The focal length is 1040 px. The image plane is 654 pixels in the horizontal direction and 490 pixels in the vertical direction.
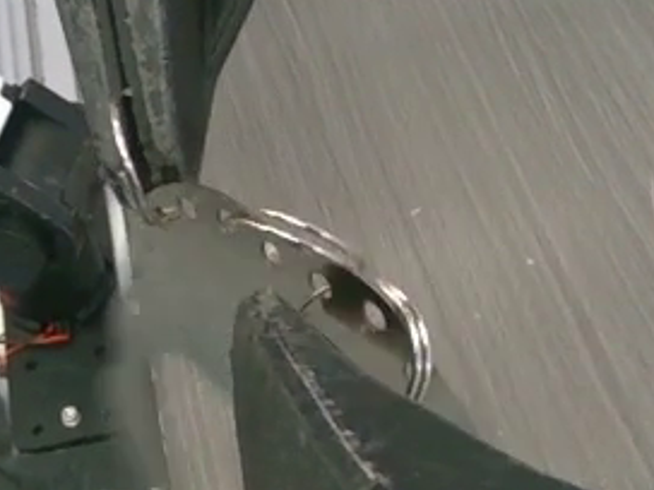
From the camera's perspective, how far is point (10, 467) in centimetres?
54.4

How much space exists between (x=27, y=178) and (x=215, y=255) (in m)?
0.158

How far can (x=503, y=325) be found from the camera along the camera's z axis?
1.918 feet

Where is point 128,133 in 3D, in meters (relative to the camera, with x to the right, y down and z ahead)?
(-0.033, -0.019, 0.172)

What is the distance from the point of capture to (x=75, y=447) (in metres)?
0.550

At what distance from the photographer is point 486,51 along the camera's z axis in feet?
2.280

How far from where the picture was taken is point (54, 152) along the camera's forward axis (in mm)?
501

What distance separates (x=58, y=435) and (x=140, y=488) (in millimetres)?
54

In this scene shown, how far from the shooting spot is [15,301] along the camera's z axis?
21.97 inches

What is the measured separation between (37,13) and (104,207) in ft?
0.711

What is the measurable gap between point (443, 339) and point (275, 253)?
10.7cm

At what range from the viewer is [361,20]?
719mm

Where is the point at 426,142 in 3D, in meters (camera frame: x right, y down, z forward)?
(0.057, -0.063, 0.656)

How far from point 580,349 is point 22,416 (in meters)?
0.297

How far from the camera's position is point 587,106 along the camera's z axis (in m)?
0.663

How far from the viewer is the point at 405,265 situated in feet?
1.996

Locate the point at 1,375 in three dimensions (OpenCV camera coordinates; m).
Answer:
(-0.185, 0.075, 0.573)
